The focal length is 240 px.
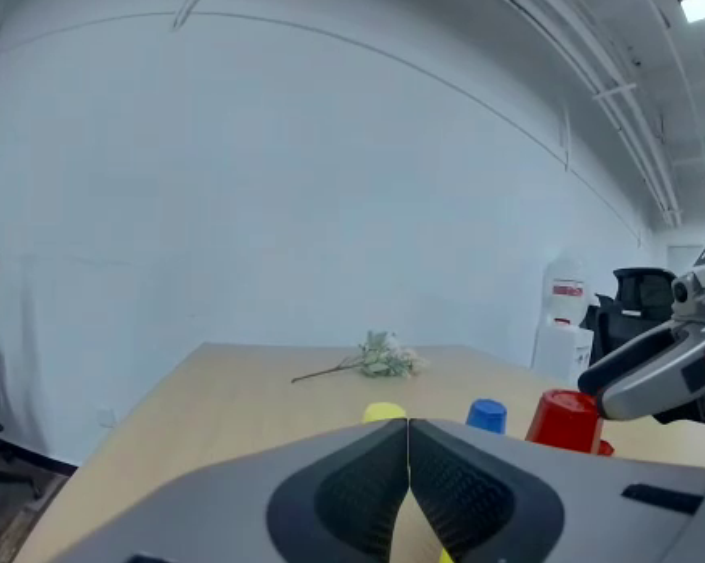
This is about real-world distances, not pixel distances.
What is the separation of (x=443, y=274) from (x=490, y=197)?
0.55 meters

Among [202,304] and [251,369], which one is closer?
[251,369]

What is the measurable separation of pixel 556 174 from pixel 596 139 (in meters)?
1.33

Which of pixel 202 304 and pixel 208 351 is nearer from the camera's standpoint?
pixel 208 351

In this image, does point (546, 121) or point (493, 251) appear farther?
point (546, 121)

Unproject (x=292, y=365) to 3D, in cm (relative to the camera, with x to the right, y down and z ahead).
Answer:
(-16.1, 21.5, 61.6)

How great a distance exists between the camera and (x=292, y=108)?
0.90m

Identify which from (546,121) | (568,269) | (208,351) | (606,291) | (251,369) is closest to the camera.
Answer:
(251,369)

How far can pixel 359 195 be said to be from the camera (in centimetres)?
97.7

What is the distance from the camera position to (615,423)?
249mm

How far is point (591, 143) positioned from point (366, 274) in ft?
9.16

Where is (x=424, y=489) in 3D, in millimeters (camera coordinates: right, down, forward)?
(24, 83, 74)

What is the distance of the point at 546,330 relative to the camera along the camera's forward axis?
124.0 cm

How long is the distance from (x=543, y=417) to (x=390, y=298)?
2.922 feet

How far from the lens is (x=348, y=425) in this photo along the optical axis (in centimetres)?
35.3

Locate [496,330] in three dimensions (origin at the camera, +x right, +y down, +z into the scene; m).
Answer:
(0.802, 0.276, 1.183)

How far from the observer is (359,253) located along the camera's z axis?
38.41 inches

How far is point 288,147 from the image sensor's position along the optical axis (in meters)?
0.91

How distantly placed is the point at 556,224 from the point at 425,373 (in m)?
1.61

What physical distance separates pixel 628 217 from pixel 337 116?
3708 millimetres

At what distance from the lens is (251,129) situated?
86.7cm

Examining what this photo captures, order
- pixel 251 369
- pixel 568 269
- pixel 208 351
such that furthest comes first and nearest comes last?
pixel 568 269
pixel 208 351
pixel 251 369

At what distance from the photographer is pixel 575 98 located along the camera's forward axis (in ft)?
4.90
